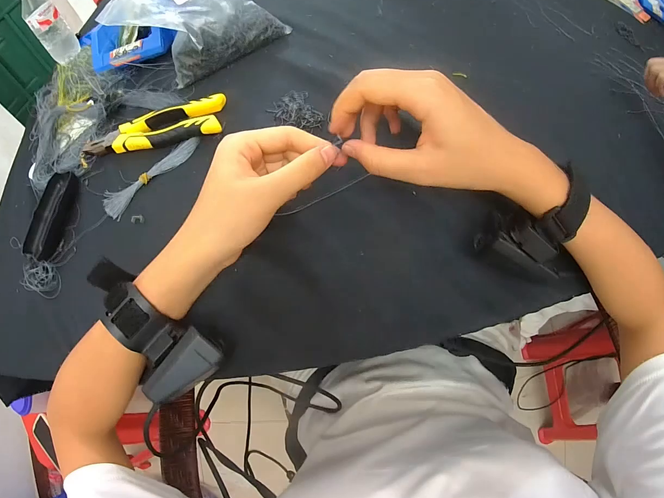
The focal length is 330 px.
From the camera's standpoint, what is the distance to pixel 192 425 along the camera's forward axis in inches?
11.41

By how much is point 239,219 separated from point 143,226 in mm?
152

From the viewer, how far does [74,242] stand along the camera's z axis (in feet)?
0.914

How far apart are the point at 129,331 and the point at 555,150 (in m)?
0.402

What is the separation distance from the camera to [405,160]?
18.7cm

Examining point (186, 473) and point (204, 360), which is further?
point (186, 473)

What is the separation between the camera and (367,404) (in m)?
0.337

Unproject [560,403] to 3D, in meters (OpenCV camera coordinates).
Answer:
(0.658, 0.437, 0.702)

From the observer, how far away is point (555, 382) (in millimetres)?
733

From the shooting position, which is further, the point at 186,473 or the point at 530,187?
the point at 186,473

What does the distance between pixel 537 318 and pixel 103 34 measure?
1.120 meters

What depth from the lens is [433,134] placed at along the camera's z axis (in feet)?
0.579

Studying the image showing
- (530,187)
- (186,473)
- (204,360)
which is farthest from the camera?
(186,473)

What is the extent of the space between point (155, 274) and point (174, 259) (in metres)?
0.017

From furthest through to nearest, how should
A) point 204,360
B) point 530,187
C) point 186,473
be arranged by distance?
point 186,473, point 204,360, point 530,187

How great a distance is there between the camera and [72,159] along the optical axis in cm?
31.3

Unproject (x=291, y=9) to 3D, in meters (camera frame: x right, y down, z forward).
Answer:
(-0.051, -0.345, 0.387)

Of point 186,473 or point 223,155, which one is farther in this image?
point 186,473

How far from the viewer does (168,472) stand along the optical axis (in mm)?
251

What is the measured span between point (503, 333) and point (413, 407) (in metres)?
0.213

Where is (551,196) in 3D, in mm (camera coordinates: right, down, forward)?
(142, -32, 178)

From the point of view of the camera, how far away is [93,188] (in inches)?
11.80

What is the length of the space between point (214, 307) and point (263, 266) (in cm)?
5.1
